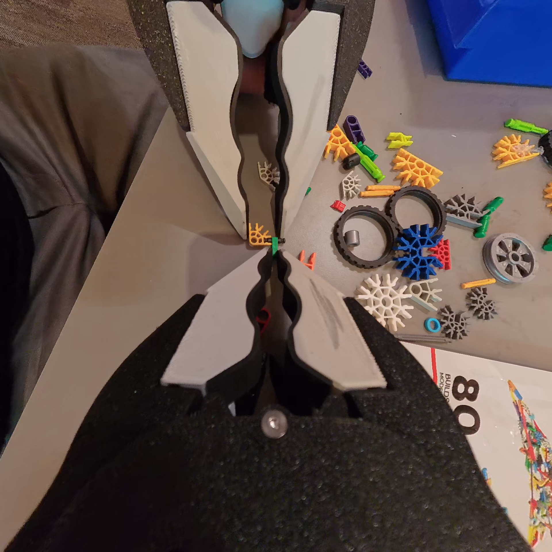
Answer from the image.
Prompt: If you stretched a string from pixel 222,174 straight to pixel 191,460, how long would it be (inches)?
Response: Roughly 4.5 in.

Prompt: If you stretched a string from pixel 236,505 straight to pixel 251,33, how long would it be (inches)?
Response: Roughly 6.7 in.

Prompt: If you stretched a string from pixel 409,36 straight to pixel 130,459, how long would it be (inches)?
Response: Roughly 13.3 in.

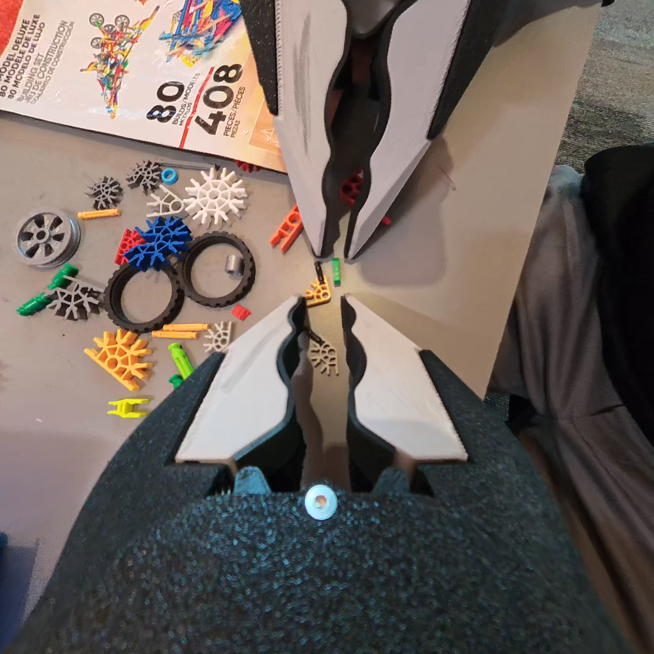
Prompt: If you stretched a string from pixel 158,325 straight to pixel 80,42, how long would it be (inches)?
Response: Roughly 8.6 in.

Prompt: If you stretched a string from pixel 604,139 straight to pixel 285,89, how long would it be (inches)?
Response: Roughly 54.2 in.

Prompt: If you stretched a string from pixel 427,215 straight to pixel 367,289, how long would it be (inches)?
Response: Roughly 2.2 in.

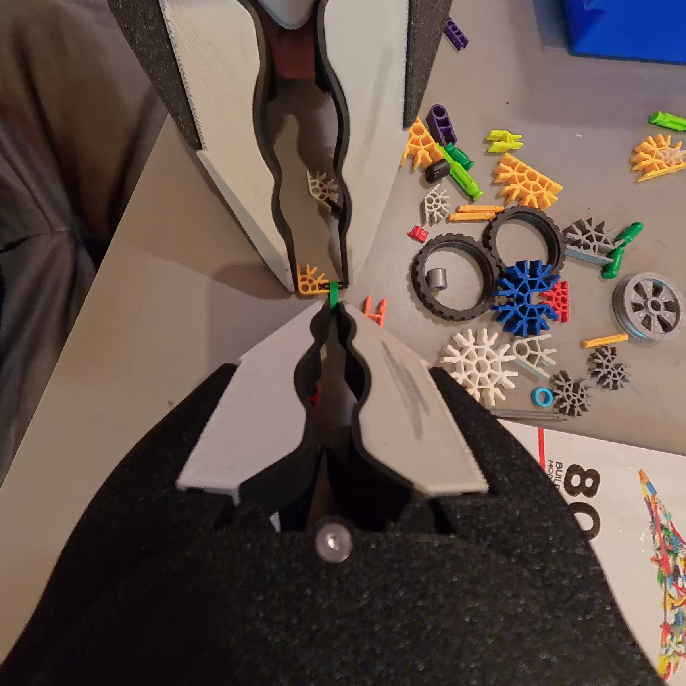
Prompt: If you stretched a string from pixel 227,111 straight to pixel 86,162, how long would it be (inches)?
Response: Roughly 10.5 in.

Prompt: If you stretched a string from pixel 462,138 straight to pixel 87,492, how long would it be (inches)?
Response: Roughly 9.8 in.

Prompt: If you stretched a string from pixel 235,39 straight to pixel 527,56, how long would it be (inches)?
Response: Roughly 7.9 in.

